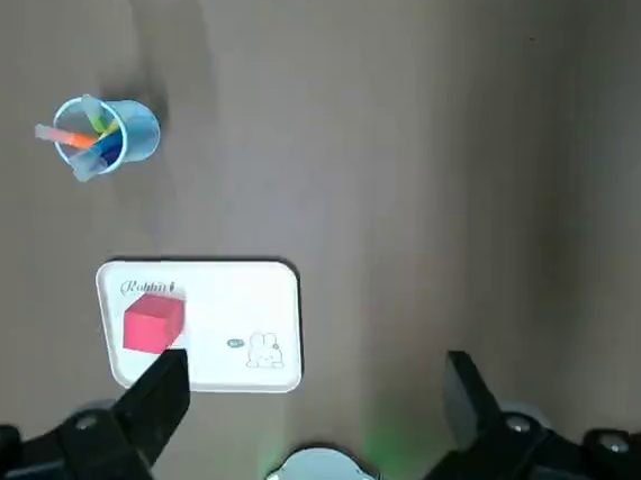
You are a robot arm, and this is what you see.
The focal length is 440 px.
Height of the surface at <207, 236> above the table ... 0.00 m
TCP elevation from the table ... 0.46 m
